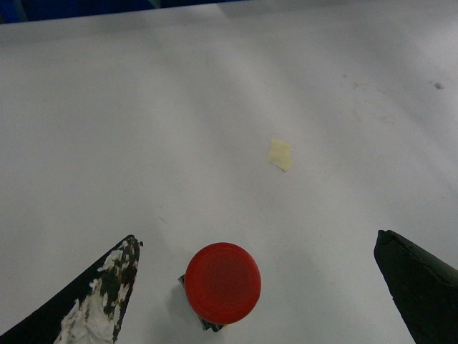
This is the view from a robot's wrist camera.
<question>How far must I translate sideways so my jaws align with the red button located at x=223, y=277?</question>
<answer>1.5cm left</answer>
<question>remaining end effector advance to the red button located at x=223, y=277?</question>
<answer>2.1cm</answer>
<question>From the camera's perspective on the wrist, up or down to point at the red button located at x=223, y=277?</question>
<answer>Down</answer>
